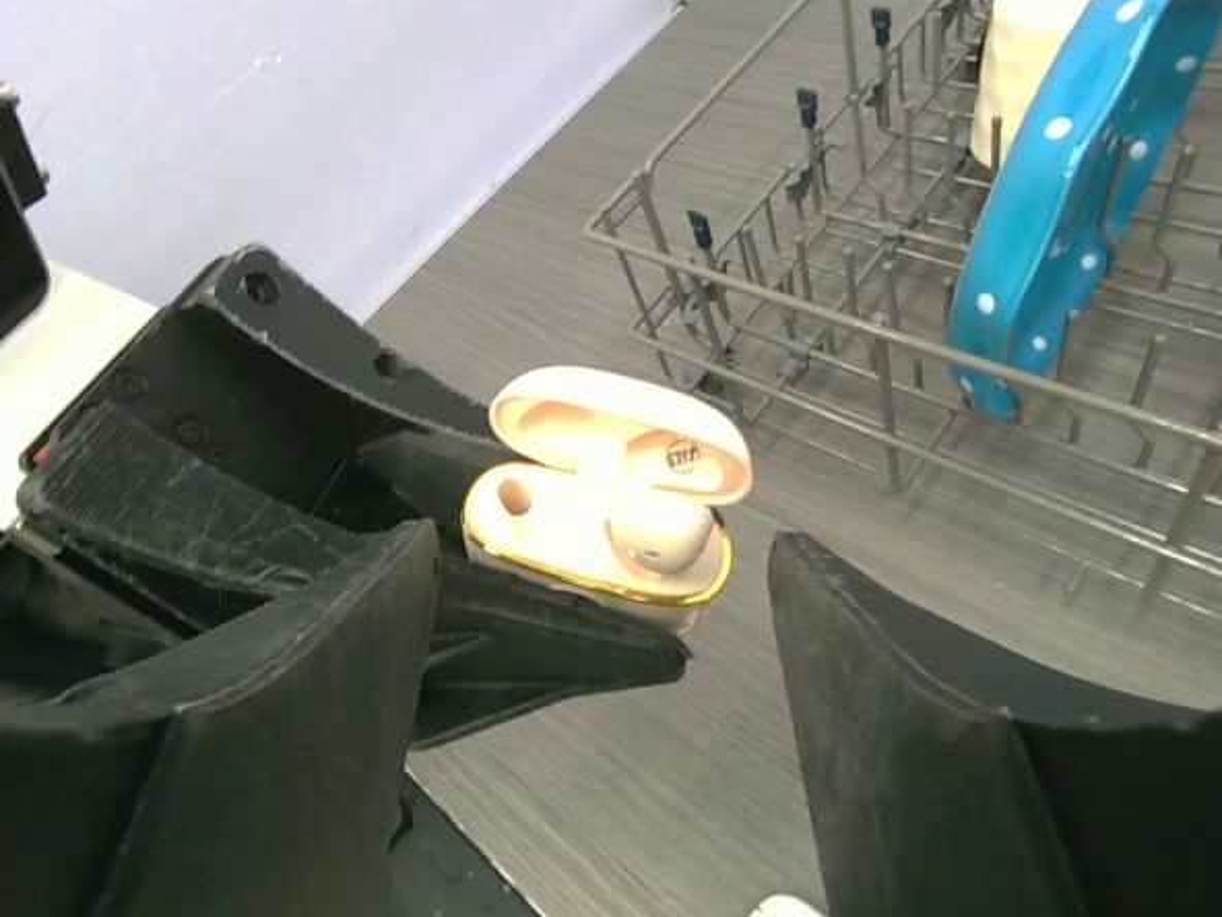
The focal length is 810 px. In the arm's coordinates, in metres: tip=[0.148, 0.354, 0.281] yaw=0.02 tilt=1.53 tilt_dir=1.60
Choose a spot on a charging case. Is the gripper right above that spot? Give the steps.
Charging case: pixel (607, 546)
Where the gripper would land: (602, 559)
Offset right in the picture ≈ 0.001 m
Offset up in the picture ≈ 0.002 m
Picture right, in the arm's axes = (cos(yaw), sin(yaw)) = (cos(0.02), sin(0.02)) = (1.000, 0.020)
Picture up, in the arm's axes = (-sin(yaw), cos(yaw)) = (-0.020, 1.000)
Move = offset right × picture right + offset up × picture up = 0.001 × (1.000, 0.020) + 0.002 × (-0.020, 1.000) = (0.001, 0.002) m
New position = tip + move = (0.148, 0.354) + (0.001, 0.002) = (0.149, 0.356) m
Distance to move = √(0.001² + 0.002²) = 0.002 m
Lined up (within 0.02 m)? 0.002 < 0.02, so yes
